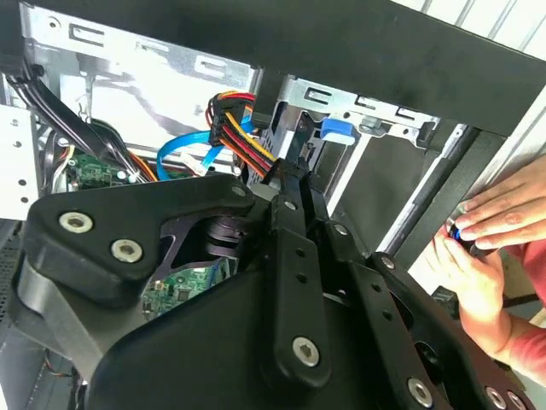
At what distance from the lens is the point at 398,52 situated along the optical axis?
0.448 feet

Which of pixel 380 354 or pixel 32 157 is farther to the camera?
pixel 32 157

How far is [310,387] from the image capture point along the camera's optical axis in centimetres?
6.0

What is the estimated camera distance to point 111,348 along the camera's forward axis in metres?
0.059

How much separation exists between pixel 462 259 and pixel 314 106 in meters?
0.400

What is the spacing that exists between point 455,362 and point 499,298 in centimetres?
51.8

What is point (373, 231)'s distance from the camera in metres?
0.261

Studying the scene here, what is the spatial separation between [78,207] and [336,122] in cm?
12.6

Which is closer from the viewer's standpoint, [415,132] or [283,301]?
[283,301]

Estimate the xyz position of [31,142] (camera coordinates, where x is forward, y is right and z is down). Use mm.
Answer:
(145, -105, -26)

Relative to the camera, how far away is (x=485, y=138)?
0.557 ft

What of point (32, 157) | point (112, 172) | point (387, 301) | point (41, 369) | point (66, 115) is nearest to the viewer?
point (387, 301)

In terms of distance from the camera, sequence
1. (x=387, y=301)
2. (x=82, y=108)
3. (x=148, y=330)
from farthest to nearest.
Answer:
1. (x=82, y=108)
2. (x=387, y=301)
3. (x=148, y=330)

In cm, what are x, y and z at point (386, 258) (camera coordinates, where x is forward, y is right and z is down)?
(12.5, 4.2, 2.1)

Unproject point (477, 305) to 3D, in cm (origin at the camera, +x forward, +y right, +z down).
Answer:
(51.7, 31.8, 15.9)

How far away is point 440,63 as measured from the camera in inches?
5.60

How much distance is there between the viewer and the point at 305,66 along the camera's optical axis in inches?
5.30

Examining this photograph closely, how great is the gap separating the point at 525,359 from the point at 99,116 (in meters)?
0.781

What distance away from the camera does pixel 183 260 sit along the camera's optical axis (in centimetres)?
10.7

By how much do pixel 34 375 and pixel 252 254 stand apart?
1.174ft

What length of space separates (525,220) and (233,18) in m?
0.412

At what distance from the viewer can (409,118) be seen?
16.2 centimetres
